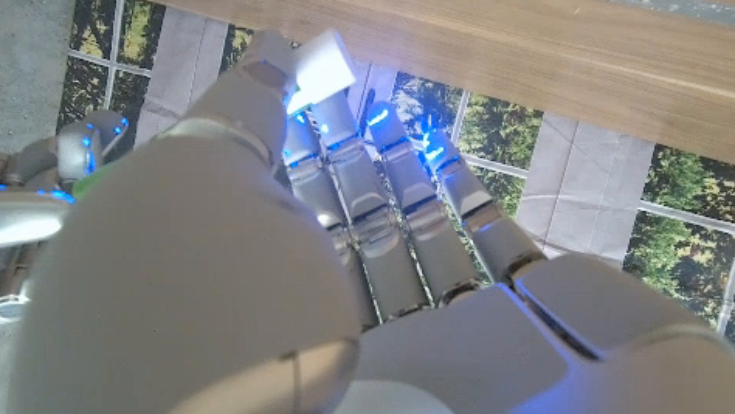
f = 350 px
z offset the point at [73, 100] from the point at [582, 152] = 32 cm
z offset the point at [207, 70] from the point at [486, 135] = 17 cm
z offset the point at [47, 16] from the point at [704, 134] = 38 cm
